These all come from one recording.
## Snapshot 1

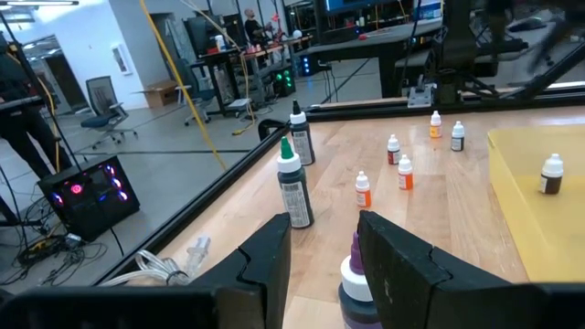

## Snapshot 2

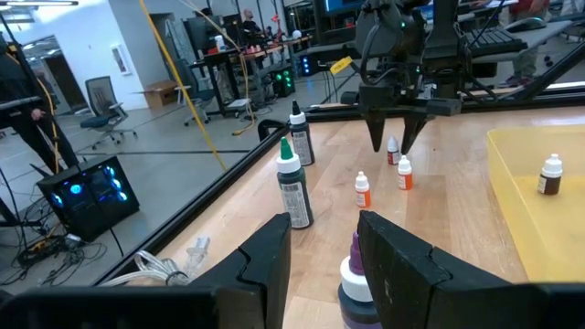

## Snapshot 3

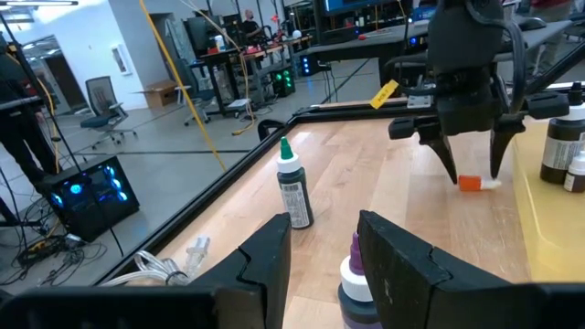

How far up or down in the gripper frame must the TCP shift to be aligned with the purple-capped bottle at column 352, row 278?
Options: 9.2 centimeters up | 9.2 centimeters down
9.2 centimeters down

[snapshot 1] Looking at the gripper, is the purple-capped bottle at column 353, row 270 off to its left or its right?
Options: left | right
right

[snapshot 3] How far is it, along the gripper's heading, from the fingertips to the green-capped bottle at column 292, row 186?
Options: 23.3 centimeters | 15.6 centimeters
23.3 centimeters

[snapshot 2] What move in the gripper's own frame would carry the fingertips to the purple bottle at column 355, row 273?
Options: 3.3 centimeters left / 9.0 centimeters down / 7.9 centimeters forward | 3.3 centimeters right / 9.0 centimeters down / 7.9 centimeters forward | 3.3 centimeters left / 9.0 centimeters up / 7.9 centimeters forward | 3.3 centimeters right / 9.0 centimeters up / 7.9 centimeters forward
3.3 centimeters right / 9.0 centimeters down / 7.9 centimeters forward

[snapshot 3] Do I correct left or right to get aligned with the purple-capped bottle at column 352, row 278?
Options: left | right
right

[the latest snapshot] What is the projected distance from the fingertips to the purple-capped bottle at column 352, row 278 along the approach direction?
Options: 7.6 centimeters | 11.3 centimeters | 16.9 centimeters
7.6 centimeters

